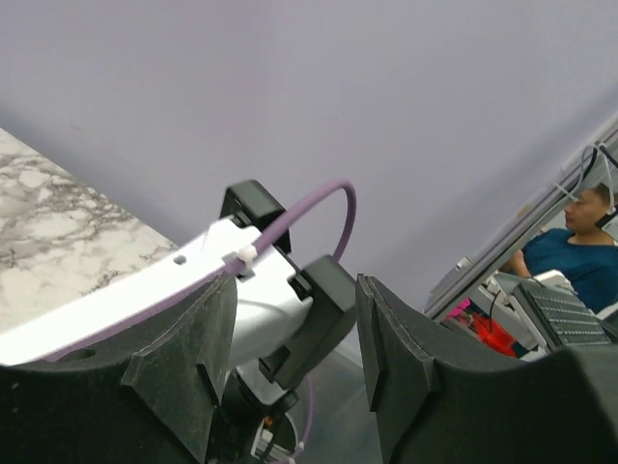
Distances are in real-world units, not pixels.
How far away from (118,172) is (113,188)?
0.038 metres

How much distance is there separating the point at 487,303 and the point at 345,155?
15.28 inches

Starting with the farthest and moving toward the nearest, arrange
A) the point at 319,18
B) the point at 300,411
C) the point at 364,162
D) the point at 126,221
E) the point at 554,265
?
the point at 554,265 > the point at 126,221 > the point at 364,162 > the point at 300,411 > the point at 319,18

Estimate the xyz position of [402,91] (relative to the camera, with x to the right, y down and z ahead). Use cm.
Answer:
(14.6, -23.6, 61.3)

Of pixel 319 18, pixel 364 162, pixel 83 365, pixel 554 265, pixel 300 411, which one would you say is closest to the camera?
pixel 83 365

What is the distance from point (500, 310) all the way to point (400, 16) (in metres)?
0.534

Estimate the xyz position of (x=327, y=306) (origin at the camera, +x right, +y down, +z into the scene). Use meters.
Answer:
(0.008, 0.038, 0.203)

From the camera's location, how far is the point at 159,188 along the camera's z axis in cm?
75.9

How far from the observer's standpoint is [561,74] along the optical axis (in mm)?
563

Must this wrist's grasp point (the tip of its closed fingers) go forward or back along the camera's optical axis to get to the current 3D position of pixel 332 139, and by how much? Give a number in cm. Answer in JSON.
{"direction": "forward", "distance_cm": 51.7}

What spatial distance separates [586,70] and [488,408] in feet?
2.260

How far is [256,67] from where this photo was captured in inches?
25.04

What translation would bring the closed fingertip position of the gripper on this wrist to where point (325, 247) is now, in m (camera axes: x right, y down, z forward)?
(0.034, 0.003, 0.601)

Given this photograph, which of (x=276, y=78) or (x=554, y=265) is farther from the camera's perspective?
(x=554, y=265)

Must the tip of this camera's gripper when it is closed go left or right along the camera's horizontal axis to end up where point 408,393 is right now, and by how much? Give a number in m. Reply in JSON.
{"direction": "right", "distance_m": 0.027}

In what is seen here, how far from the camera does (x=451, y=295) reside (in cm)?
72.9

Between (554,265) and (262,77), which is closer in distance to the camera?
(262,77)

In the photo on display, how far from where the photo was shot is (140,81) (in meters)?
0.677

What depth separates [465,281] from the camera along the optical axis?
0.707 m

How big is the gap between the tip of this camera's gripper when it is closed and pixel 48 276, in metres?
0.544

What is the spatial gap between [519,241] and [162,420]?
679 millimetres

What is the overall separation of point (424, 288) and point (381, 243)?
0.430 feet

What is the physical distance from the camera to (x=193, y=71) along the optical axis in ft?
2.149

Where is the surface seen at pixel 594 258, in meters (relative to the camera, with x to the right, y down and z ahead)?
(0.893, 0.069, 1.184)

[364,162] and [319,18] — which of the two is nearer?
[319,18]

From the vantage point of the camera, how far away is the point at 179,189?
2.474 ft

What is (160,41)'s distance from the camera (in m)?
0.642
